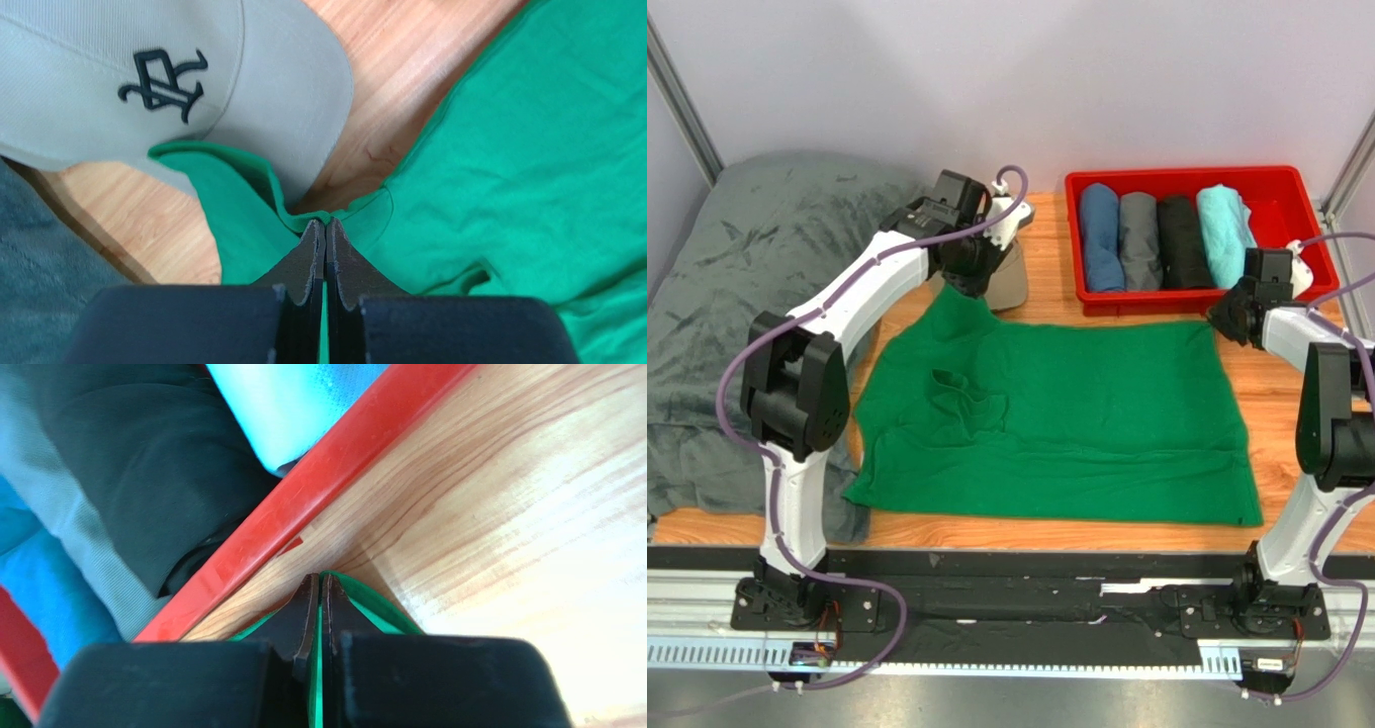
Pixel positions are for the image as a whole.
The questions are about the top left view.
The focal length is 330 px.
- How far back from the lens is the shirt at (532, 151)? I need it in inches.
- Approximately 9.6 in.
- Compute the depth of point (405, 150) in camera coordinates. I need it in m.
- Roughly 0.250 m.
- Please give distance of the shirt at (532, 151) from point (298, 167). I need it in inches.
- approx 6.9 in
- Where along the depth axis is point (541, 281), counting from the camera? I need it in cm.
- About 26.7 cm from the camera.
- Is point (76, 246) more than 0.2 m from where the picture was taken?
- Yes.
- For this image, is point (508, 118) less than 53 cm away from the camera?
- Yes.
